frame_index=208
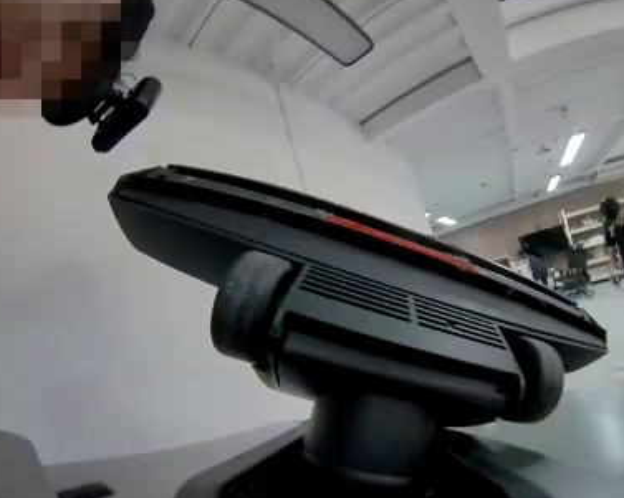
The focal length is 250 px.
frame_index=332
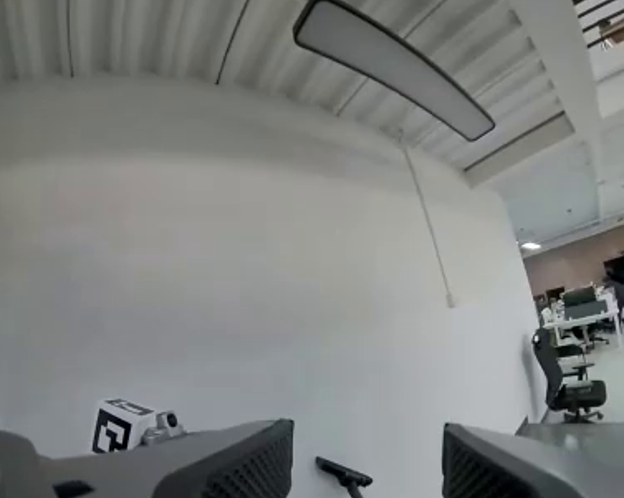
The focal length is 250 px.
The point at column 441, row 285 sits 1.42 metres from the camera.
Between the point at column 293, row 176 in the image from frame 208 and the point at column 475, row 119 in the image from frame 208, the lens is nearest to the point at column 293, row 176 in the image from frame 208.
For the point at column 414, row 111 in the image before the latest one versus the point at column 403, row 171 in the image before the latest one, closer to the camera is the point at column 414, row 111 in the image before the latest one.
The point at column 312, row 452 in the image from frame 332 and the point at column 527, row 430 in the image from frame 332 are 2.05 metres apart.
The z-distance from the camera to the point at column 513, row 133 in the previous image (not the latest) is 2.46 metres.
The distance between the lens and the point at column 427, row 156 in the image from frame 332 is 2.01 metres.
